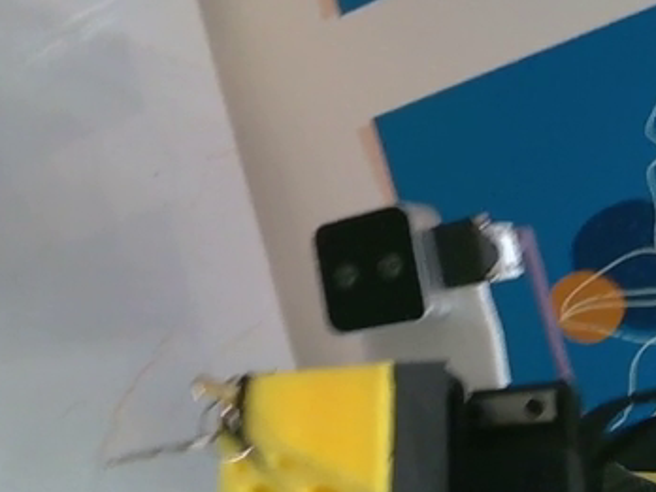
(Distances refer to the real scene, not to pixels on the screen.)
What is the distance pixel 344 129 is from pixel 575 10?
0.235 m

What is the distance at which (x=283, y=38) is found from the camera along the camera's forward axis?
2.509 ft

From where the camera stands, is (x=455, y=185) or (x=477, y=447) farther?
(x=455, y=185)

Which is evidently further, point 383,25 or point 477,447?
point 383,25

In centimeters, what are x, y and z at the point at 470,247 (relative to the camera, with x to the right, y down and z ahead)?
(4.8, 0.1, 25.8)

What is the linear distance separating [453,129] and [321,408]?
1.838ft

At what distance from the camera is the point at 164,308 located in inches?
20.97

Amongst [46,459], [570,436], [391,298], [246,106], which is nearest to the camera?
[570,436]

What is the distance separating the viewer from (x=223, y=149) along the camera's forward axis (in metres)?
0.698

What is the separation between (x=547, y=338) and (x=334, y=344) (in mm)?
196

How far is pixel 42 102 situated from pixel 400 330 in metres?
0.322

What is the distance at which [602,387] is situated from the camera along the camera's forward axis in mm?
653

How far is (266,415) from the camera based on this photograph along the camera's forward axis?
0.172m

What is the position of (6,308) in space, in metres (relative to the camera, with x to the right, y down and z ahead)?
(-0.175, 0.034, 0.392)

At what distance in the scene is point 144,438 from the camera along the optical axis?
0.466 metres

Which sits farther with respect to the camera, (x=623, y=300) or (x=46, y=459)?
(x=623, y=300)

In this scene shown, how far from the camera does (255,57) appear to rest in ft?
2.540

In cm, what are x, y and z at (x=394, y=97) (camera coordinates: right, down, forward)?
(6.4, -14.5, 72.3)

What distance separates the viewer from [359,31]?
0.738 metres

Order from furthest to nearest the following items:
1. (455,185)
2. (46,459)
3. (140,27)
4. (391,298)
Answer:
1. (455,185)
2. (140,27)
3. (46,459)
4. (391,298)

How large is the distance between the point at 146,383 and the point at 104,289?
0.224ft

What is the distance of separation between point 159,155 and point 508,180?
314 millimetres

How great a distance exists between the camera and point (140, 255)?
1.714 feet
